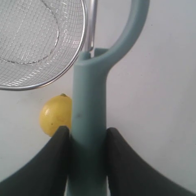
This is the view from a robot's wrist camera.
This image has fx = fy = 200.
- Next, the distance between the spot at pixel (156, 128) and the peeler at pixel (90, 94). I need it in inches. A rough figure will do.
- 11 in
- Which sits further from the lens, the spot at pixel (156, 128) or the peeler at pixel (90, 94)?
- the spot at pixel (156, 128)
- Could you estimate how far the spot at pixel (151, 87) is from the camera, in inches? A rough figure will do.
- 14 in
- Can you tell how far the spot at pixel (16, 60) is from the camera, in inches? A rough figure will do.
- 13 in
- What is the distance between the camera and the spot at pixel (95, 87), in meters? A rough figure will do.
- 0.11 m
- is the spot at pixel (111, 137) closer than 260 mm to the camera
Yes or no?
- yes
